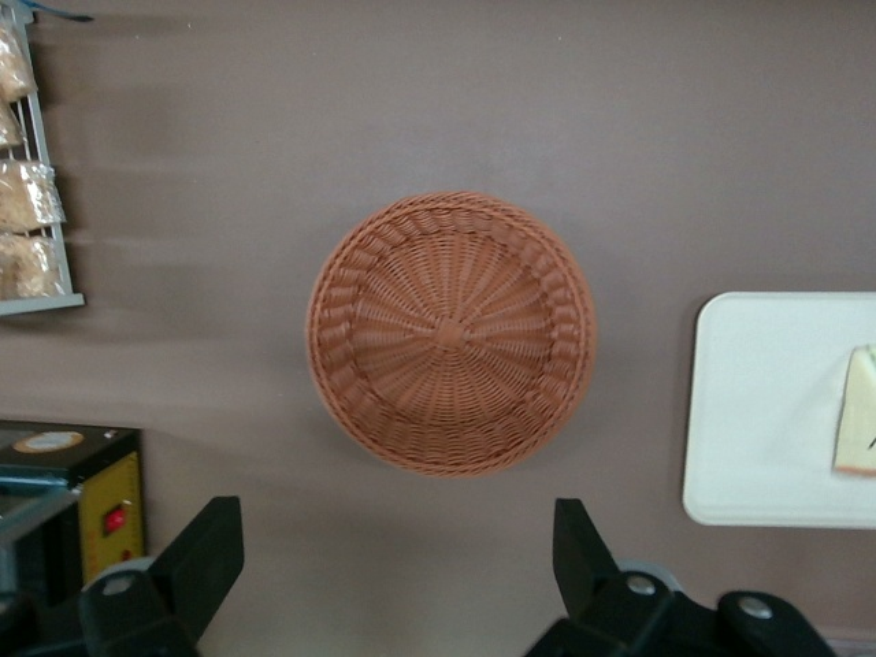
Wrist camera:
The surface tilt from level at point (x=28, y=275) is 18 degrees.
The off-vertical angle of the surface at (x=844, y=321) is 90 degrees.
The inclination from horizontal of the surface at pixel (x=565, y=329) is 60 degrees.
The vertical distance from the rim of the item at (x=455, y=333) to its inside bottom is 4.9cm.
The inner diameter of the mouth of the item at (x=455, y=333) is 27.5cm.
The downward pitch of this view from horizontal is 81 degrees.
